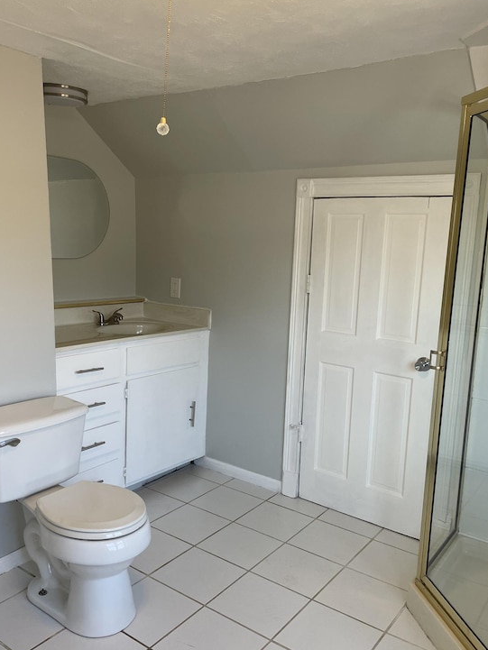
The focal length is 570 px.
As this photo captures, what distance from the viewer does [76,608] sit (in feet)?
6.60

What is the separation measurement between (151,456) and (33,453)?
40.4 inches

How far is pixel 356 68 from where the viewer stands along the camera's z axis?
2264mm

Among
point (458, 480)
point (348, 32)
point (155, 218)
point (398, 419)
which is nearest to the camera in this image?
point (348, 32)

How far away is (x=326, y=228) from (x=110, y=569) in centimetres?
185

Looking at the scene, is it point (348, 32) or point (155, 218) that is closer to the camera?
point (348, 32)

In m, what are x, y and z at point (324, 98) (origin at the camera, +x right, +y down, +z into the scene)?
(0.34, -0.96, 2.47)

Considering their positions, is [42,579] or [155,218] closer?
[42,579]

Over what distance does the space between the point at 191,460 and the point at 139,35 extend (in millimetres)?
2332

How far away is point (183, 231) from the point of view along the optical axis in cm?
340

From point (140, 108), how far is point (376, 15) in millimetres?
1504

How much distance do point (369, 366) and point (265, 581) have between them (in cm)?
111

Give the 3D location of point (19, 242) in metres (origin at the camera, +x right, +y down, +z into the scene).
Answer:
(-0.89, -0.33, 2.25)

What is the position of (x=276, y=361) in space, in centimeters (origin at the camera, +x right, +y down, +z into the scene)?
(18, 20, 313)

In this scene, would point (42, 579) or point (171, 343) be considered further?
point (171, 343)

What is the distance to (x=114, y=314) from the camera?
3.37 meters

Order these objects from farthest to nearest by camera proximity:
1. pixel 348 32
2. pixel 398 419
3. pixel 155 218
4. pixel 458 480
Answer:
pixel 155 218
pixel 398 419
pixel 458 480
pixel 348 32

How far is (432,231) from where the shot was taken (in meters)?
2.61

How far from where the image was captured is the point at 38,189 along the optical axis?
90.3 inches

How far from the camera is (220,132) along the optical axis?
2.89 m

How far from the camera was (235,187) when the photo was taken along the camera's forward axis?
316 cm

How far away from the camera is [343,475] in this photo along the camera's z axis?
2.99m

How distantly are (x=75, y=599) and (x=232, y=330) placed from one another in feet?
5.45
